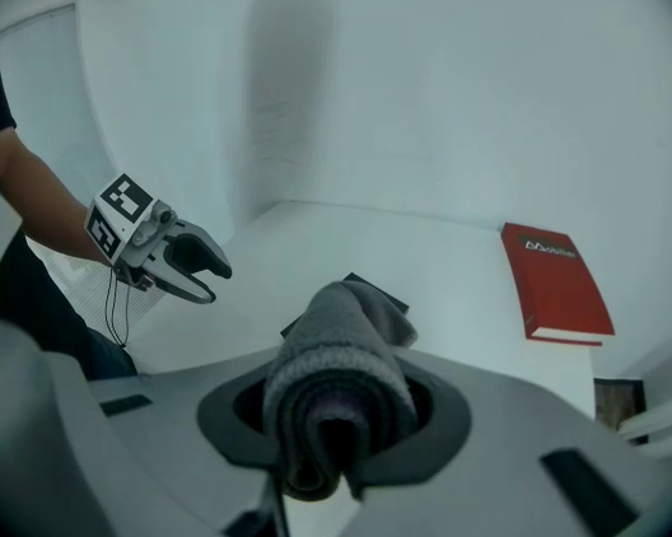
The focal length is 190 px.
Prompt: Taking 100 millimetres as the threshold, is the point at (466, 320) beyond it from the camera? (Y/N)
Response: Y

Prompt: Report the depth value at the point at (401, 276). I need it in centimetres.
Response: I'd say 32.3 centimetres.

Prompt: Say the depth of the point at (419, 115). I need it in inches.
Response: It's 11.6 inches away.

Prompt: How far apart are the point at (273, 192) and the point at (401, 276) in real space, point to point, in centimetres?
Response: I'd say 53.0 centimetres.

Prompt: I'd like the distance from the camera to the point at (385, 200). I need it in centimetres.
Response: The point at (385, 200) sits about 46.9 centimetres away.

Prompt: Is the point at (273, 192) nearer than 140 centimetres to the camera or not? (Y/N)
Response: Y

